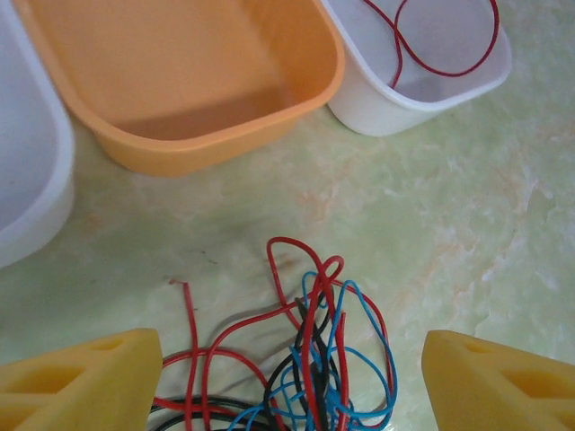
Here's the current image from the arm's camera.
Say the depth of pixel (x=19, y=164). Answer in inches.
~7.8in.

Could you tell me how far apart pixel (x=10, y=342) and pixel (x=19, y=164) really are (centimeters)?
~9.6cm.

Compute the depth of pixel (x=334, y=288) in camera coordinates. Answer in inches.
~9.6in.

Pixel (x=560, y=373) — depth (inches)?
~2.7in.

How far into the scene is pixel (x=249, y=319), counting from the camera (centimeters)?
~21.3cm.

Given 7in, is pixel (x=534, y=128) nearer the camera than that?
No.

